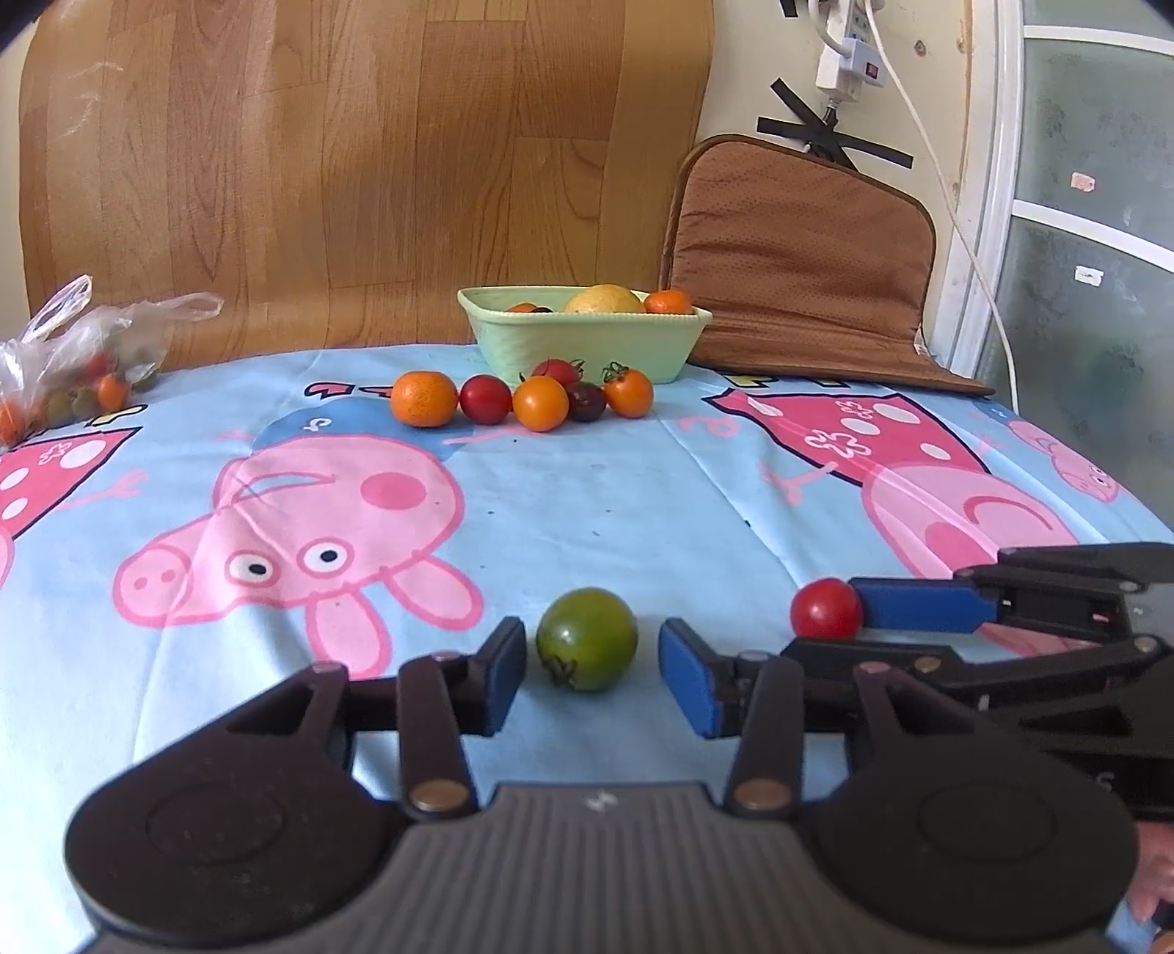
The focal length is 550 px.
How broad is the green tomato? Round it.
3 cm
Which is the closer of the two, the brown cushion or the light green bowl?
the light green bowl
